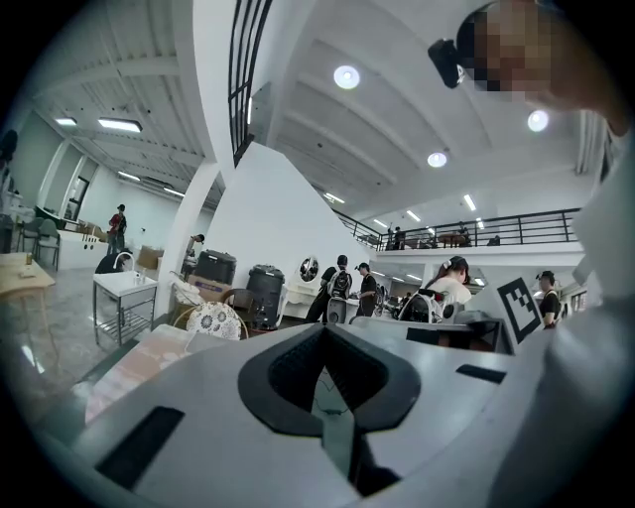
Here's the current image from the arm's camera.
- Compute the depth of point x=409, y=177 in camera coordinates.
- 537.2 cm.
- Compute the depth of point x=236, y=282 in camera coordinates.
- 265.5 cm.
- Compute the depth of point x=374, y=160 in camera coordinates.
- 524.7 cm.
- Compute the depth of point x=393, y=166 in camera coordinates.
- 520.4 cm.
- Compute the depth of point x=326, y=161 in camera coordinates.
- 581.1 cm.
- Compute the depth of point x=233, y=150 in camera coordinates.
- 258.4 cm.
